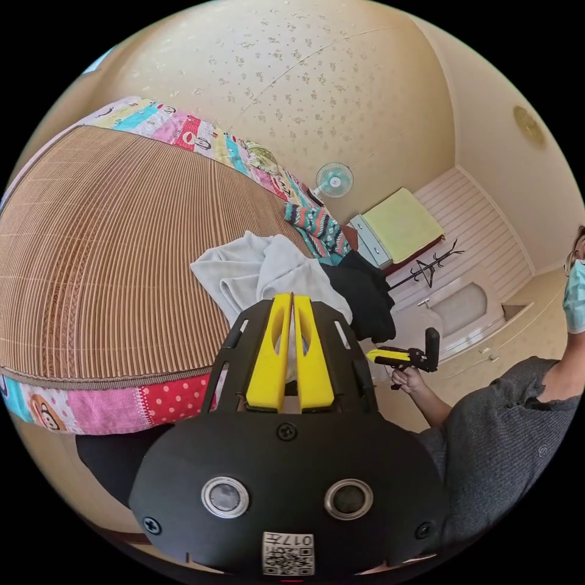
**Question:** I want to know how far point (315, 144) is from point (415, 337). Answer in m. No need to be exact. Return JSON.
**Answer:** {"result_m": 3.3}

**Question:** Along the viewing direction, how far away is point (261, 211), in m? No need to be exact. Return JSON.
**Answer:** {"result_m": 0.8}

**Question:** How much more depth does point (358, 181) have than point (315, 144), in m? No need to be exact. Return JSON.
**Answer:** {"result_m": 0.6}

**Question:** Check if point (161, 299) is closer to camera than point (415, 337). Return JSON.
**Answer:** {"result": true}

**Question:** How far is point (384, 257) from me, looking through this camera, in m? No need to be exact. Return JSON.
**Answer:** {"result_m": 2.3}

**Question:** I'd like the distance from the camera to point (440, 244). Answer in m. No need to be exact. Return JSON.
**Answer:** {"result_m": 2.2}

